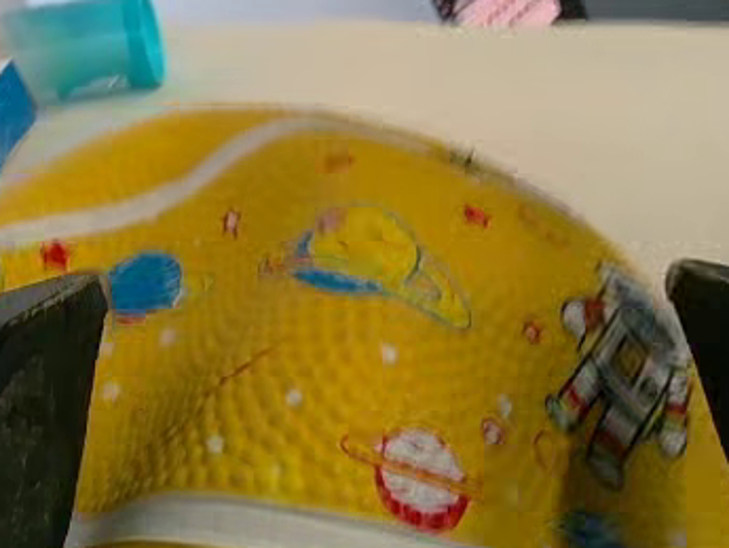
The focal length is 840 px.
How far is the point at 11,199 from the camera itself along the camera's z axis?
0.456 feet

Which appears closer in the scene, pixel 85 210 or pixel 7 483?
pixel 7 483

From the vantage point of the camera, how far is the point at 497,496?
101mm

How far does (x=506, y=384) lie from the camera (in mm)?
112

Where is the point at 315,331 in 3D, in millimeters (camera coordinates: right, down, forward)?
(-7, 7, 110)

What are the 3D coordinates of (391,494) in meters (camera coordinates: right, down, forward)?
(0.003, 0.025, 0.097)

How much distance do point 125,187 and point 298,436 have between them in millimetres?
52

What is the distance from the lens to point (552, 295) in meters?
0.127

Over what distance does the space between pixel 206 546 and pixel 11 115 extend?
49.3 cm

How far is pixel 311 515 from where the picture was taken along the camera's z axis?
9.2 centimetres

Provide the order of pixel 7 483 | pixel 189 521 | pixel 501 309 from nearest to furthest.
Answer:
pixel 7 483 → pixel 189 521 → pixel 501 309

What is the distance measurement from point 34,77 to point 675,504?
1.820 feet

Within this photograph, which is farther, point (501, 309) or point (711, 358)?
point (501, 309)

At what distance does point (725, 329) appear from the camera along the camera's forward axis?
0.095 metres

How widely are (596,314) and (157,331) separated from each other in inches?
2.55

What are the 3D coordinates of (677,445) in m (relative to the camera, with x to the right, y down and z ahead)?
(0.042, 0.023, 0.117)

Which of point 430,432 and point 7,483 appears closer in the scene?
point 7,483

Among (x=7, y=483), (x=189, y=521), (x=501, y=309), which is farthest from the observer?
(x=501, y=309)

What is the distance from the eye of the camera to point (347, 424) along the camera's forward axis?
10.0 cm

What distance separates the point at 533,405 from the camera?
111mm

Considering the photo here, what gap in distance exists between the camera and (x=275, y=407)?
0.100 meters
